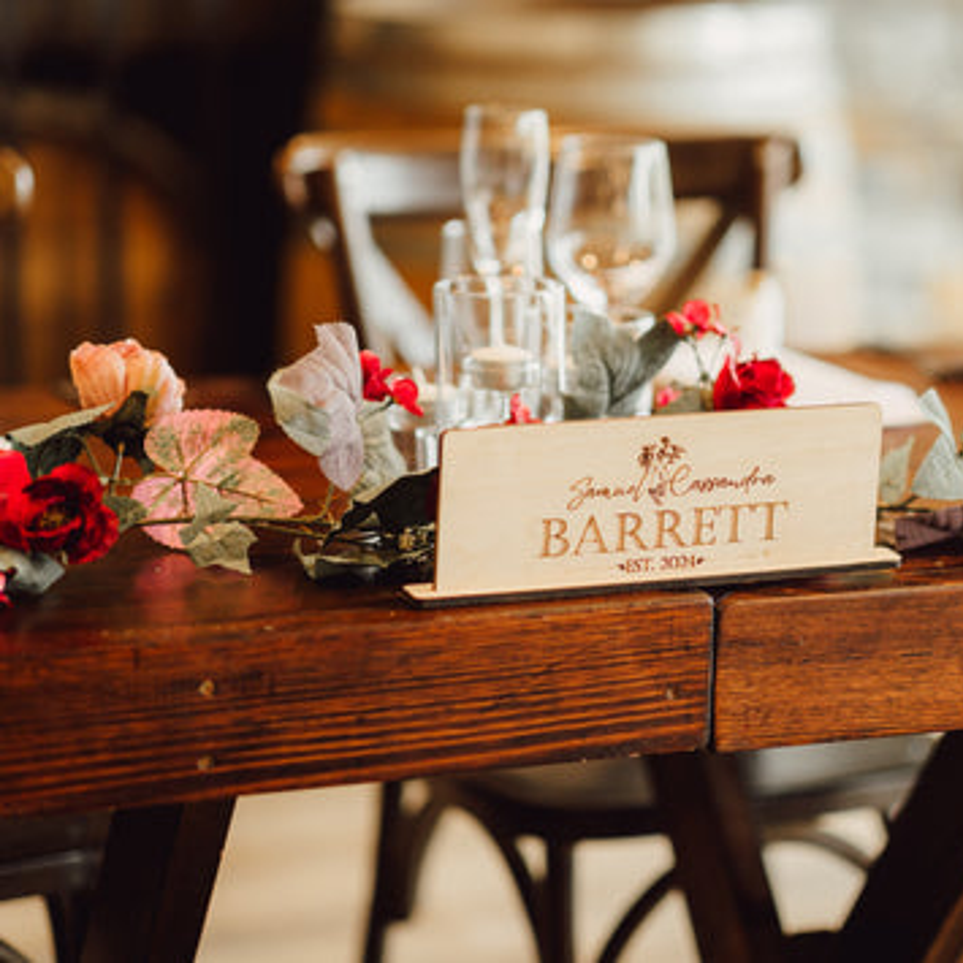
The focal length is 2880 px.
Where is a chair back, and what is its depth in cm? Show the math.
Pixel: (429, 193)
Endpoints: (310, 226), (793, 183)
Span in the image = √((793 - 310)² + (226 - 183)²) = 485 px
True span ≈ 45.0 cm
Depth = focal length · true span / span in the image = 2880 · 45.0 / 485 = 267.2 cm
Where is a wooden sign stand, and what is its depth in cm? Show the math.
Pixel: (655, 503)
Endpoints: (438, 524), (877, 481)
Span in the image = √((877 - 438)² + (524 - 481)²) = 441 px
True span ≈ 24.1 cm
Depth = focal length · true span / span in the image = 2880 · 24.1 / 441 = 157.4 cm
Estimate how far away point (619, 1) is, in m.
3.523
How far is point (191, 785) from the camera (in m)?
1.497
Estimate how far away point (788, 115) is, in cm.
357.5
